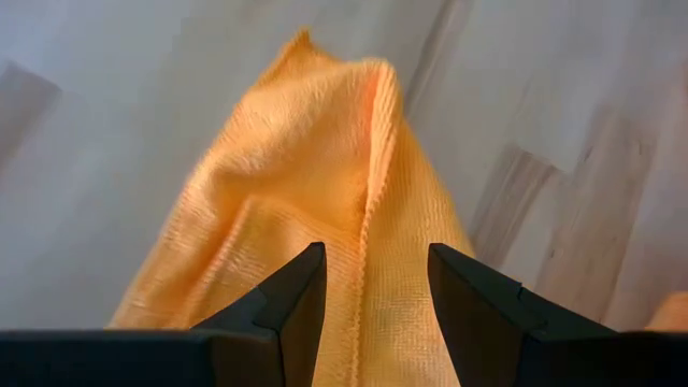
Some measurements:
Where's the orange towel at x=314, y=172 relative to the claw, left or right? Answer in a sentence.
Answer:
It's left for the orange towel at x=314, y=172.
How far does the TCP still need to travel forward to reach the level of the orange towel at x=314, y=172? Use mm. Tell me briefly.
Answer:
Approx. 50 mm.
